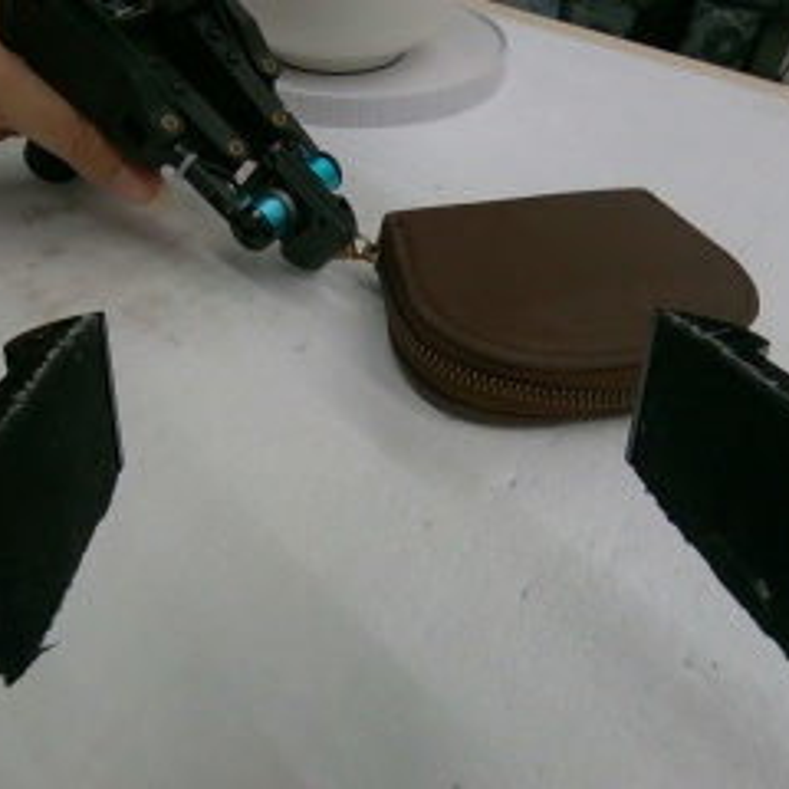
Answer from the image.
(1) Do you know how wide the brown zip pouch is?
Solution: 10.6 centimetres.
(2) What's the distance from my viewpoint to the brown zip pouch?
Solution: 21.0 centimetres.
